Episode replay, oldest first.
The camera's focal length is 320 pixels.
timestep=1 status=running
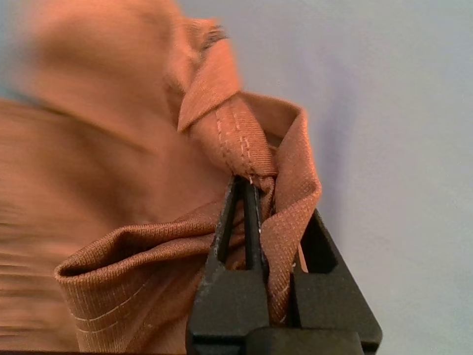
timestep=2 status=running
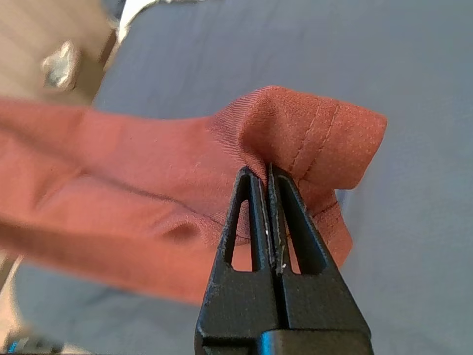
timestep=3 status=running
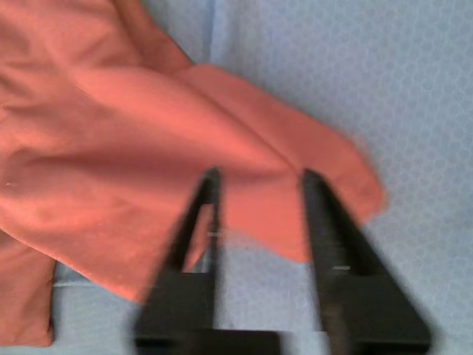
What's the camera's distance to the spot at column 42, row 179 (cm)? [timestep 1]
19.0
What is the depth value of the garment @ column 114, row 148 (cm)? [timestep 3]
22.2
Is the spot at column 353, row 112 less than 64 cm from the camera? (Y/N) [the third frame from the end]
Y.
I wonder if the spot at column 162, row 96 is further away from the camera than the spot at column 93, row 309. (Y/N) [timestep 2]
Y.
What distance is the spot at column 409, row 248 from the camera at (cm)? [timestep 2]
41.3
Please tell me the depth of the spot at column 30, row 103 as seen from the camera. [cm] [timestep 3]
23.4
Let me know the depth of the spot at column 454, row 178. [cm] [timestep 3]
19.2
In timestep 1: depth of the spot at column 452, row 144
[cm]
29.9
